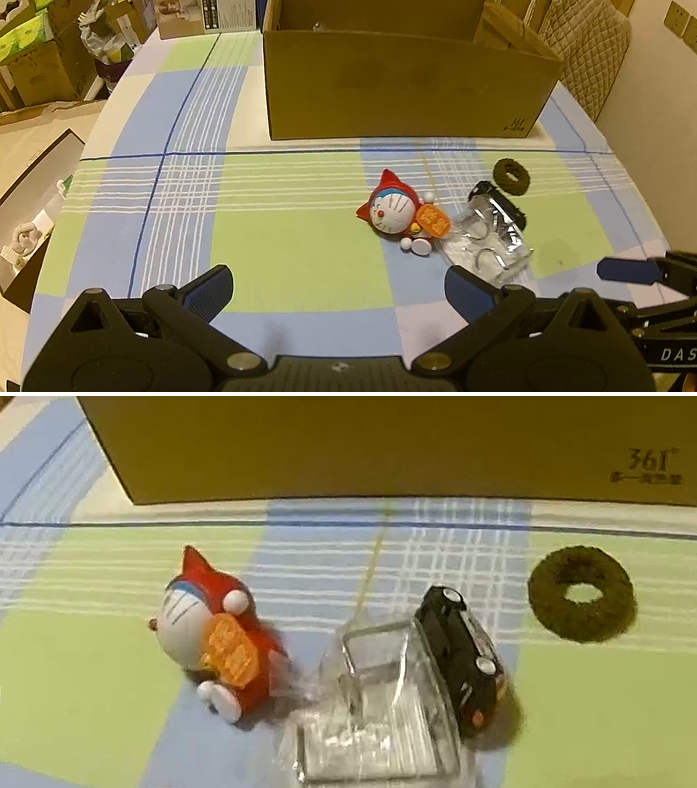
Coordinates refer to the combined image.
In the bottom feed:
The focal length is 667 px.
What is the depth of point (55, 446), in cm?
48.5
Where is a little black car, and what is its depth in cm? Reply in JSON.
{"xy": [467, 659], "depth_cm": 24.3}
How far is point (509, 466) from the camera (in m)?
0.314
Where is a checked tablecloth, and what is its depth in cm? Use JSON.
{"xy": [76, 689], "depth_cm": 31.2}
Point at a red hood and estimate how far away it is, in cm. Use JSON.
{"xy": [223, 654], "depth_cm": 26.1}
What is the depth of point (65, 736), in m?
0.293
